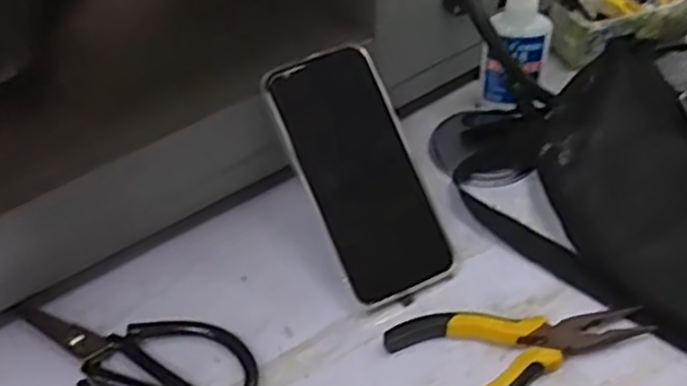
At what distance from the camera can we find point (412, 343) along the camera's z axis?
0.433 m

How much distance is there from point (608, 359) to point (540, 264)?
0.080 meters

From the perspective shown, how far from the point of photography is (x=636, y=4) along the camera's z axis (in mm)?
630

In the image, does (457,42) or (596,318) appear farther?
(457,42)

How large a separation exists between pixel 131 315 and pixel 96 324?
0.075ft

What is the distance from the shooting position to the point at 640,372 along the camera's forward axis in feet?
1.359

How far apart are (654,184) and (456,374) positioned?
17.2 centimetres

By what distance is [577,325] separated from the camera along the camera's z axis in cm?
42.5

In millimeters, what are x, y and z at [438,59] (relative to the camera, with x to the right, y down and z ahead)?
(69, -94, 544)

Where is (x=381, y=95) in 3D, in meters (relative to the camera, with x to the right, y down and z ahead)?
(0.025, -0.062, 0.486)

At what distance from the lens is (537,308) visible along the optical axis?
0.454m

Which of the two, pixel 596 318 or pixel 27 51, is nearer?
pixel 596 318

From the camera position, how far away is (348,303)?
461 millimetres

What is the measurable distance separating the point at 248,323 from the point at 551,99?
0.280m

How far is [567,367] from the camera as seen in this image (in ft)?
1.386

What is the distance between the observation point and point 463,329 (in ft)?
1.425

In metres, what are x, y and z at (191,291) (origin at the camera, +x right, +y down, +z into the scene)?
(-0.103, 0.068, 0.481)

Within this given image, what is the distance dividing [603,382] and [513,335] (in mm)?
58

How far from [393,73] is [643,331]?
240 mm

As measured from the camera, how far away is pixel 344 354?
43.6cm
